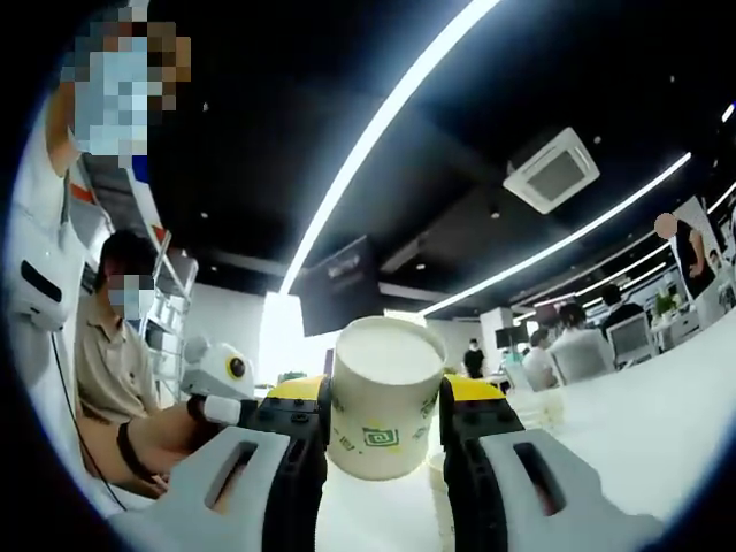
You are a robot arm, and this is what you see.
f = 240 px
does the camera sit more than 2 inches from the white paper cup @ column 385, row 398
yes

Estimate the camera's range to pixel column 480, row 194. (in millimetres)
2875 millimetres or so.

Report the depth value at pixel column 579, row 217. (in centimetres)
About 301.8 centimetres from the camera.

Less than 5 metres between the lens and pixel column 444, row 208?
yes

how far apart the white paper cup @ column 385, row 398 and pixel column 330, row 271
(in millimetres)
Somewhere around 1157 millimetres.

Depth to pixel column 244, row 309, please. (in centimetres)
The depth is 468.3 centimetres.

